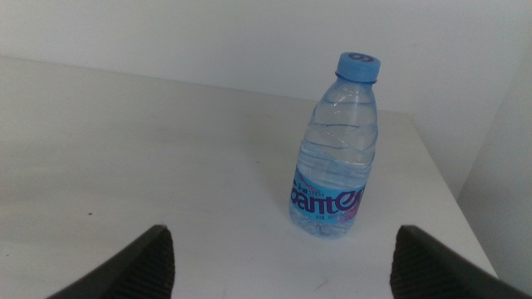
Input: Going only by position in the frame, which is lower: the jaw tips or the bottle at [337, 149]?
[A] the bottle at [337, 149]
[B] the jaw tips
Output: [B]
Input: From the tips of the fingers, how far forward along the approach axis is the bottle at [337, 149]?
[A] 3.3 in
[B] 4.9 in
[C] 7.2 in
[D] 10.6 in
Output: [C]
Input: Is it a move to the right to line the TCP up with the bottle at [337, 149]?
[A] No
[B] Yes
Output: [B]
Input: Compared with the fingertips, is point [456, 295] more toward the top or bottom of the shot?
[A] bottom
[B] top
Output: [A]
